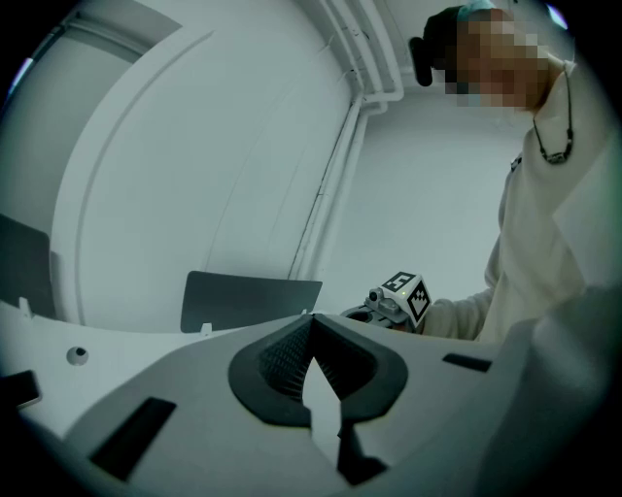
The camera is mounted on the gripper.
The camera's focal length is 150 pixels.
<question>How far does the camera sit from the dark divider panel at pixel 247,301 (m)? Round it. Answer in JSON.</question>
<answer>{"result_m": 0.56}</answer>
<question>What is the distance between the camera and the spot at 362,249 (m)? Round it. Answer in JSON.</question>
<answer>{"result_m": 1.01}</answer>
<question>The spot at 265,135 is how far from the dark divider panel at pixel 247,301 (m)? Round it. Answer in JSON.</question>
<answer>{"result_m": 0.75}</answer>
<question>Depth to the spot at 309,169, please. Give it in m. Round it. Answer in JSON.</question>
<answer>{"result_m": 0.86}</answer>
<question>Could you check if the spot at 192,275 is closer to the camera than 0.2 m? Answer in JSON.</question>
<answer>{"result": false}</answer>
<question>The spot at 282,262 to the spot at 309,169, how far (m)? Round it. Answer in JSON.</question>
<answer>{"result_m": 0.60}</answer>
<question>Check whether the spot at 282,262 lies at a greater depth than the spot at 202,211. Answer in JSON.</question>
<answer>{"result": true}</answer>
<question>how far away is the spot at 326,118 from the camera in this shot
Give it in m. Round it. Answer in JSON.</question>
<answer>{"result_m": 0.87}</answer>
